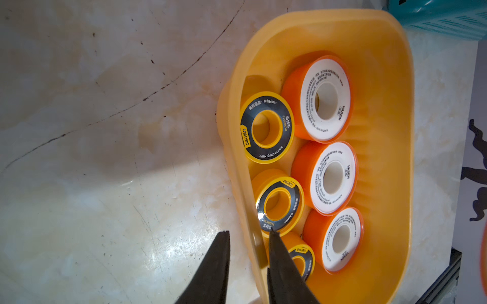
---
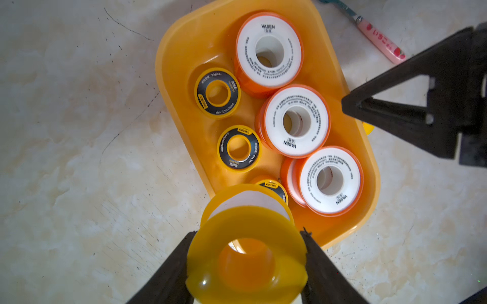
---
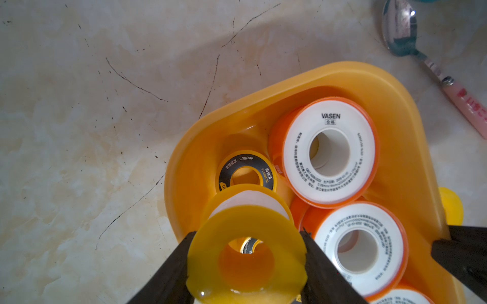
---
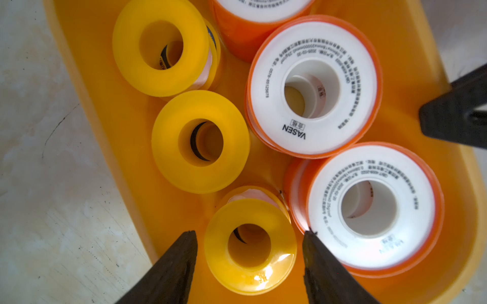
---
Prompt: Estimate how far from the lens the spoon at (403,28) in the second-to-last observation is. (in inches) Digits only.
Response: 5.9

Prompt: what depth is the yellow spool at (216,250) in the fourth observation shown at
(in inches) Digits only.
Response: 4.0

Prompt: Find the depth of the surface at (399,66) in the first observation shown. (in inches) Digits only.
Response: 5.5

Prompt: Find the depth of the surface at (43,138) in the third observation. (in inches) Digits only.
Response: 6.0

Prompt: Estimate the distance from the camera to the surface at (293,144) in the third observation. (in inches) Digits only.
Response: 4.5

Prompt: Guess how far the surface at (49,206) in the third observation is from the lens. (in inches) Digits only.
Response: 6.2

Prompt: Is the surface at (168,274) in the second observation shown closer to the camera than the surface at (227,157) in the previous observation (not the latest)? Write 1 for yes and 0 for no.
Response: 1

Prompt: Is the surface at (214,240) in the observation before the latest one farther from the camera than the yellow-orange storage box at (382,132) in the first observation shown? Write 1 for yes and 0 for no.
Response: 0

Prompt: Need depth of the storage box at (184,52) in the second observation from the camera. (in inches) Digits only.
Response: 6.7

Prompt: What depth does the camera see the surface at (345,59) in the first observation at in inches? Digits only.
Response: 6.1

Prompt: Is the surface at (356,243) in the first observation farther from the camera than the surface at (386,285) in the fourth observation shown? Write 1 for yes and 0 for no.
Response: 1

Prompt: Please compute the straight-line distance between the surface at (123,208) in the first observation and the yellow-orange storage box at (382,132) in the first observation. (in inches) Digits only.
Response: 9.0

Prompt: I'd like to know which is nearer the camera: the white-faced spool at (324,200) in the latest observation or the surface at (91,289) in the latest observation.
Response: white-faced spool at (324,200) in the latest observation

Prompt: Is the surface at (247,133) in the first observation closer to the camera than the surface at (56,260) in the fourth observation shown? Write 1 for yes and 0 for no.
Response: 1

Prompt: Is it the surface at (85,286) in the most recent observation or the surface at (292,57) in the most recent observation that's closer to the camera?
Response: surface at (292,57) in the most recent observation

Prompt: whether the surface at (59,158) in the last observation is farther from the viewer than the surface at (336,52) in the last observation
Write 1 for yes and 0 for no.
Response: 1

